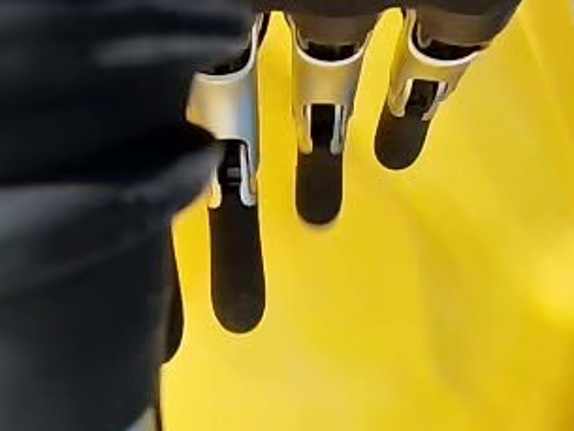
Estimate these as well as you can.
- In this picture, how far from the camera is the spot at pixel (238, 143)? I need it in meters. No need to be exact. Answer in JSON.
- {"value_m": 0.13}
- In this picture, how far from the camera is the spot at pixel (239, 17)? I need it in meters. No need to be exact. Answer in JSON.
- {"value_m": 0.06}
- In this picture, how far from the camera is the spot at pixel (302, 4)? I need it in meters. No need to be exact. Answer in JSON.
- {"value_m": 0.08}
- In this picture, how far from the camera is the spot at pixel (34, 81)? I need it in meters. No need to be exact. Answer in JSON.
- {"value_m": 0.05}
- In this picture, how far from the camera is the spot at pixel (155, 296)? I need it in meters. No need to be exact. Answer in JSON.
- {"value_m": 0.06}
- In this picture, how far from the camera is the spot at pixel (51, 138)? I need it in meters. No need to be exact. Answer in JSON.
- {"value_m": 0.05}
